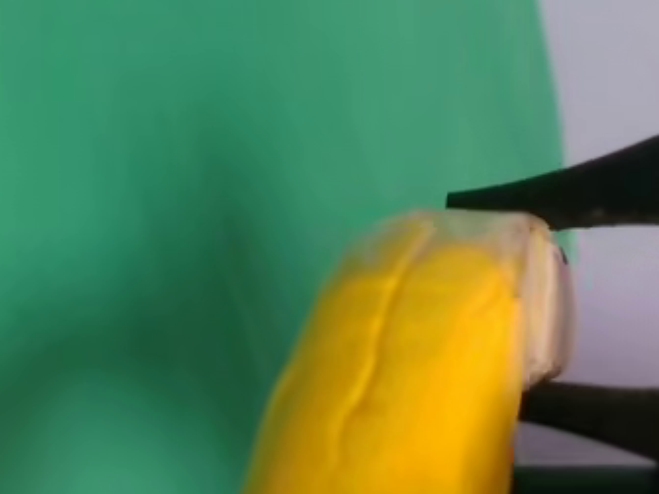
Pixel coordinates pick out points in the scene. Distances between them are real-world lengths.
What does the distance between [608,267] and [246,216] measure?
0.526 meters

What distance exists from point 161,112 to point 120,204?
0.043 m

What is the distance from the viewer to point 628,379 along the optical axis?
95.6cm

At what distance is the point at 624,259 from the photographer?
93.0cm

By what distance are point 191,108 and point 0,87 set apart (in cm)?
10.2

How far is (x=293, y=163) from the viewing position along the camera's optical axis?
1.665 ft

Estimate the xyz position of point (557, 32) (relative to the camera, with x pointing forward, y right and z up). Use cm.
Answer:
(87.9, 16.5, 15.6)

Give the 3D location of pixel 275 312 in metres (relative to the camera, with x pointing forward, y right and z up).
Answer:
(0.488, -0.022, -0.027)

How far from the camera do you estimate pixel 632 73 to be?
2.867 feet

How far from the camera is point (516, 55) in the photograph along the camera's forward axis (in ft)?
2.513

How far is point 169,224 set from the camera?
42.4 cm

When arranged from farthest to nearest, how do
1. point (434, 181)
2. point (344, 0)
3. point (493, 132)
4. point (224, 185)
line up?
point (493, 132) > point (434, 181) > point (344, 0) > point (224, 185)

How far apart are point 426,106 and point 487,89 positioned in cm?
9.3

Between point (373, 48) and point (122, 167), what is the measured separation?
0.717 ft

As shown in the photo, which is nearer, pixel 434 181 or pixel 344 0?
pixel 344 0

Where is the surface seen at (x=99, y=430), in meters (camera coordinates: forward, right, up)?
(0.383, -0.075, -0.059)

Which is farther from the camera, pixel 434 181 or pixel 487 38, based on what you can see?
pixel 487 38

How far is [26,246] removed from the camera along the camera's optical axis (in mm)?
357

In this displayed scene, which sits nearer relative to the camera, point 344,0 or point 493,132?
point 344,0

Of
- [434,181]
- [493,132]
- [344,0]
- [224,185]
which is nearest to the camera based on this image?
[224,185]

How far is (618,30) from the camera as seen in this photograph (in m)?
0.865

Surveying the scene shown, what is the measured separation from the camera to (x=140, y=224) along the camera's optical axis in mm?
408

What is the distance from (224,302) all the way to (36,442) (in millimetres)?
114
